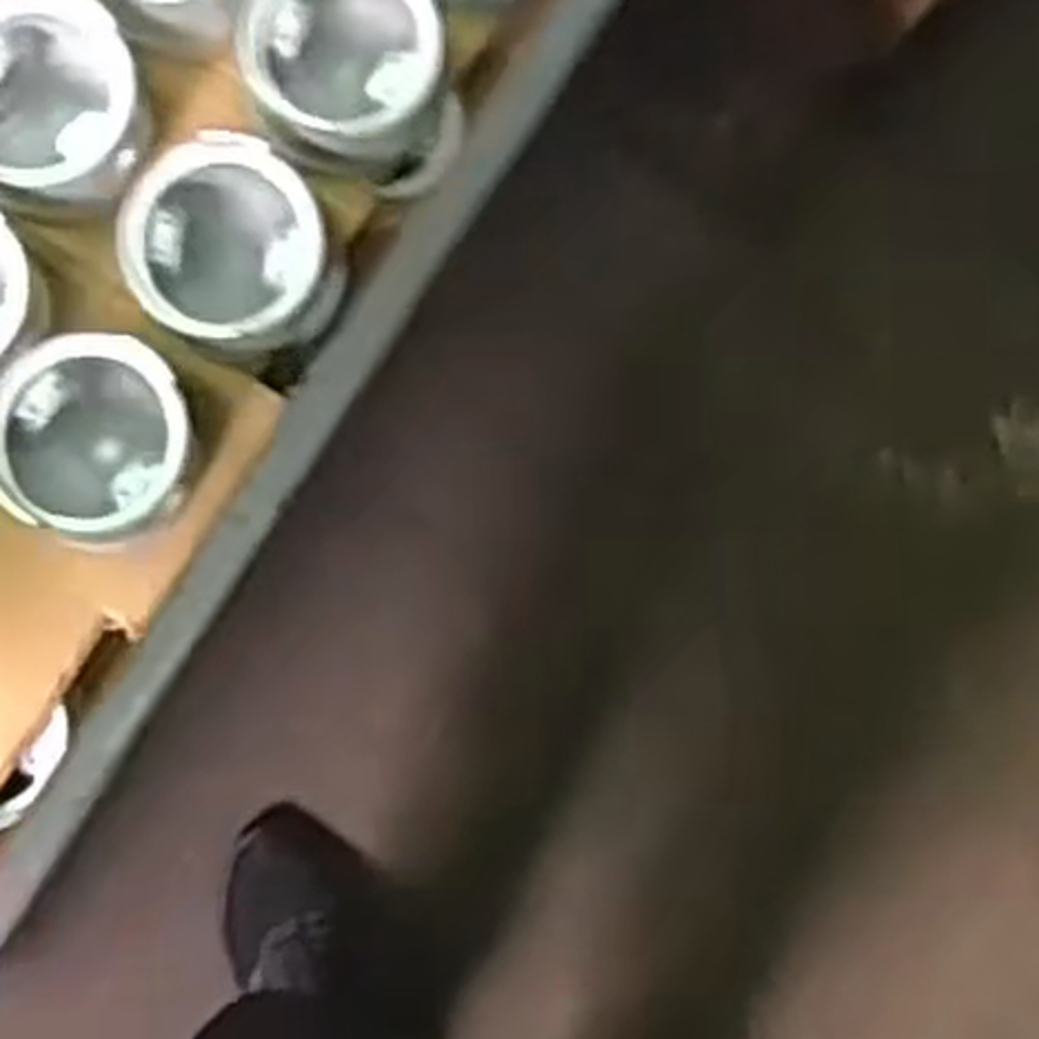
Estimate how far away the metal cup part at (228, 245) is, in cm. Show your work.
Edges: (114, 245), (332, 245)
Physical size ≈ 9.6 cm
Size in pixels = 332 - 114 = 218 px
Focal length ≈ 1650 px
Distance = focal length × physical size / size in pixels = 1650 × 9.6 / 218 = 72.7 cm
